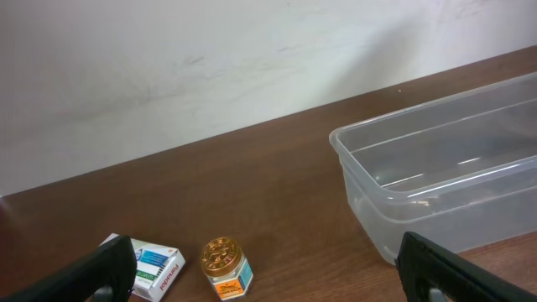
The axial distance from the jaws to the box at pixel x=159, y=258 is 147 mm.
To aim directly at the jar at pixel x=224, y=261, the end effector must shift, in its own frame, down.
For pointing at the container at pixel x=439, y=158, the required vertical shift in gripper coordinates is down.
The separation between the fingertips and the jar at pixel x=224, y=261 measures 177 mm.
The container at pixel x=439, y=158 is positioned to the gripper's right.
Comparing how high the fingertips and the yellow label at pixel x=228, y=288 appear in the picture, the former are higher.
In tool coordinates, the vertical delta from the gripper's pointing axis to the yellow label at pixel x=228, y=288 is 162 mm down.
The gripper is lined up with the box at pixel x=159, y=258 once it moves 122 mm to the left and 168 mm down.
